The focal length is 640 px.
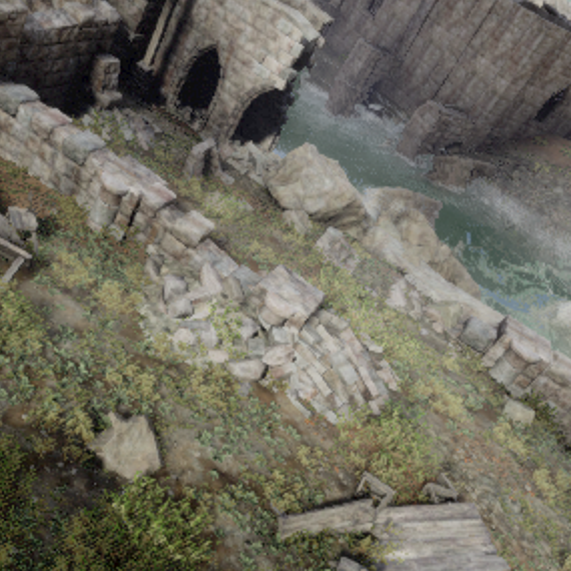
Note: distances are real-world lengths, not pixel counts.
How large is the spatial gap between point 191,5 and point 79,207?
1196 cm

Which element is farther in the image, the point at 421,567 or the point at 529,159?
the point at 529,159

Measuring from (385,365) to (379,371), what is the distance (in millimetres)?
524

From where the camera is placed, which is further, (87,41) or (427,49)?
(427,49)

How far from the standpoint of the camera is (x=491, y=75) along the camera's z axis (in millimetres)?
44086

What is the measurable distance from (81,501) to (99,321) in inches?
158

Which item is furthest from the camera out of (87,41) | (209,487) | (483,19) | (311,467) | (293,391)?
(483,19)

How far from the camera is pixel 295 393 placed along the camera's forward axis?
13.1 metres

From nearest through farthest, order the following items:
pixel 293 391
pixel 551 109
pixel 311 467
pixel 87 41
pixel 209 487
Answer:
1. pixel 209 487
2. pixel 311 467
3. pixel 293 391
4. pixel 87 41
5. pixel 551 109

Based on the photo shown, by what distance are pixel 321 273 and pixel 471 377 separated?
176 inches

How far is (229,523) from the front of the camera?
32.7ft

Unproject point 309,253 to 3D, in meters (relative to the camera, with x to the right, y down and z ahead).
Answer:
(0.57, -0.96, 18.63)

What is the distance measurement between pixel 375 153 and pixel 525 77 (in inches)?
423

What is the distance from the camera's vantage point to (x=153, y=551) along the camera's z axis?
8999mm

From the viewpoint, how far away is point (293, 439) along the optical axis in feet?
39.8

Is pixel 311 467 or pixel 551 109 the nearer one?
pixel 311 467

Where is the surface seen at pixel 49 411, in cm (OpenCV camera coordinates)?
(-382, 201, 992)

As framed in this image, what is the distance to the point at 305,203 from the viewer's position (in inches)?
796

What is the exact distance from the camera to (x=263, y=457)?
1134 cm

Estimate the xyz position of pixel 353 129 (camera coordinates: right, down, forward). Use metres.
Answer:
(4.34, -10.73, 44.32)

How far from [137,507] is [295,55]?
17.1 m

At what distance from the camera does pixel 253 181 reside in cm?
2179

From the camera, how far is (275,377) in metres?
13.1
